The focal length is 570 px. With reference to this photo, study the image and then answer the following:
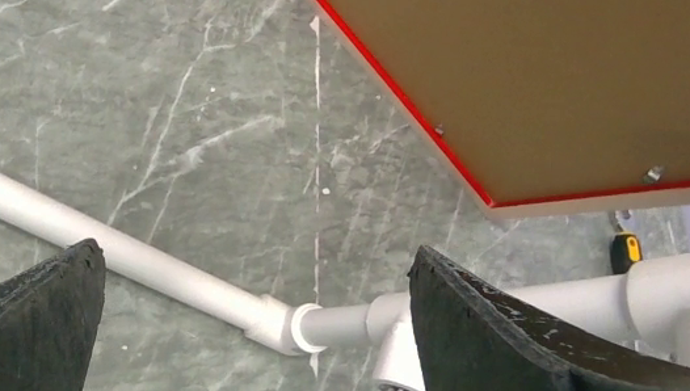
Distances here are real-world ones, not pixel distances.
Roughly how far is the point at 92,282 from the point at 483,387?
9.2cm

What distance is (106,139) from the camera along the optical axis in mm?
388

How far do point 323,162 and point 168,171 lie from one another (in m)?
0.138

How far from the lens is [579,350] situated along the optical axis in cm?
8.6

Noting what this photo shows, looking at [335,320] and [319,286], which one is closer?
[335,320]

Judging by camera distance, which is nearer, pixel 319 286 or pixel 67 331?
pixel 67 331

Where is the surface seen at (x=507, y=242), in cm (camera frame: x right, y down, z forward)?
(16.5, 4.8, 60.7)

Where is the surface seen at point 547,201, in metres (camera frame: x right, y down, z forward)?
(0.177, 0.005, 0.522)

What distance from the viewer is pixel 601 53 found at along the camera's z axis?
0.381m

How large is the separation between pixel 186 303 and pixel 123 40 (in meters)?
0.205

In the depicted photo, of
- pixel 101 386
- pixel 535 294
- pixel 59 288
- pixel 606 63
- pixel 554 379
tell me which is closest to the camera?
pixel 554 379

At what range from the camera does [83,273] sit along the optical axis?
0.407 ft

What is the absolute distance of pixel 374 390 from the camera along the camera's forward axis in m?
0.467

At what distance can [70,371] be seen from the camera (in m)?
0.118

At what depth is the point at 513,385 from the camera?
86 millimetres

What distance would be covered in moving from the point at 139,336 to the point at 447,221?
1.033 ft

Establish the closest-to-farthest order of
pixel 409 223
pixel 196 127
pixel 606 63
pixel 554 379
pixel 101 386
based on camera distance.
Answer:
pixel 554 379 → pixel 101 386 → pixel 606 63 → pixel 196 127 → pixel 409 223

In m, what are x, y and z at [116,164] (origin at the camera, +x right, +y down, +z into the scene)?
(-0.163, -0.022, 0.388)

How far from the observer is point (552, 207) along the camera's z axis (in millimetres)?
522

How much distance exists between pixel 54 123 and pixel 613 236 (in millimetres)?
637

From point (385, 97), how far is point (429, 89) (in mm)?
46

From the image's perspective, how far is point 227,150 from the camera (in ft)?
1.453

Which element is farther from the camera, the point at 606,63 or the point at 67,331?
the point at 606,63
